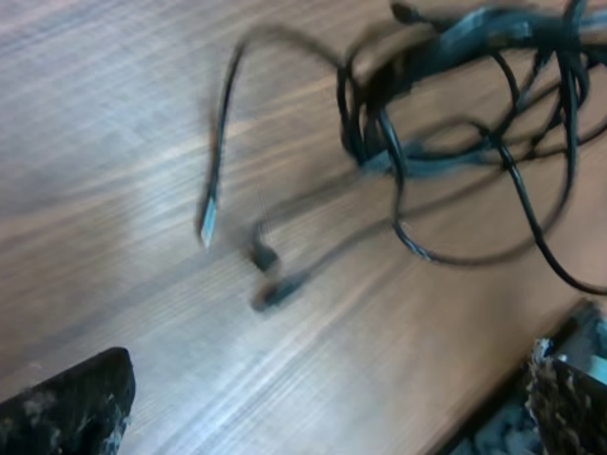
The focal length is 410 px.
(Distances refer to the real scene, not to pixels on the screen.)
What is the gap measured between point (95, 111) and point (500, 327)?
424mm

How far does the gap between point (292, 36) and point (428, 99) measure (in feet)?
0.444

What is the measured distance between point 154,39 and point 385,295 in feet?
0.862

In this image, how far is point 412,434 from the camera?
1.291ft

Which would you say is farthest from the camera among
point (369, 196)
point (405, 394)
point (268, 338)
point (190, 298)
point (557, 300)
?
point (557, 300)

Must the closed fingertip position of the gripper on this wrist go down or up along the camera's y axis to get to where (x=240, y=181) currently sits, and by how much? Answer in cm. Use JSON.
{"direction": "up", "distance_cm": 6.7}

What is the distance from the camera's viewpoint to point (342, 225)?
338mm

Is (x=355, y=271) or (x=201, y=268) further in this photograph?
(x=355, y=271)

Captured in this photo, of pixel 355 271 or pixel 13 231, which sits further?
pixel 355 271

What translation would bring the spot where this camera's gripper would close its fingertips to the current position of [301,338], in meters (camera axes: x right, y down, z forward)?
(-0.008, 0.055, 0.237)

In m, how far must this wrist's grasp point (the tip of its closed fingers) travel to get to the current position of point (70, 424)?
0.052

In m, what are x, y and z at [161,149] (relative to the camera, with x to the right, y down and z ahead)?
(-0.092, -0.051, 0.276)

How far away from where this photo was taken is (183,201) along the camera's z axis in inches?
11.21

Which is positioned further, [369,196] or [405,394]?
[405,394]

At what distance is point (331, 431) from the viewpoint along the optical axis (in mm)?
353

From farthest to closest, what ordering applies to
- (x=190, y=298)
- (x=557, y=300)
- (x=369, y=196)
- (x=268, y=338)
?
(x=557, y=300)
(x=369, y=196)
(x=268, y=338)
(x=190, y=298)

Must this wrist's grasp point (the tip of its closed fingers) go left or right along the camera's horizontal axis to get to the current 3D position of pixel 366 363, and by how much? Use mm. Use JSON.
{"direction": "right", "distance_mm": 49}

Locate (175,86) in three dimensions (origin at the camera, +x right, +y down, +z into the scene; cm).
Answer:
(-8.3, -9.2, 27.5)

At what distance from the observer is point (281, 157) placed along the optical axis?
0.310 meters

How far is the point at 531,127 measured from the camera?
0.424 meters

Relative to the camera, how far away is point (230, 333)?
1.008 ft

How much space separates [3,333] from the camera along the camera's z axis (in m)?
0.251

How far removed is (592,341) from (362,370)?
0.324 meters

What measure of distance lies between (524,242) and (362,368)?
0.234 m

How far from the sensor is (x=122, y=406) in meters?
0.094

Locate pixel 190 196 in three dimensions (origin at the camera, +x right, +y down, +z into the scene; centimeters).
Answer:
(-7.6, -2.1, 28.6)

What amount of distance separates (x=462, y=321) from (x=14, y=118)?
0.395m
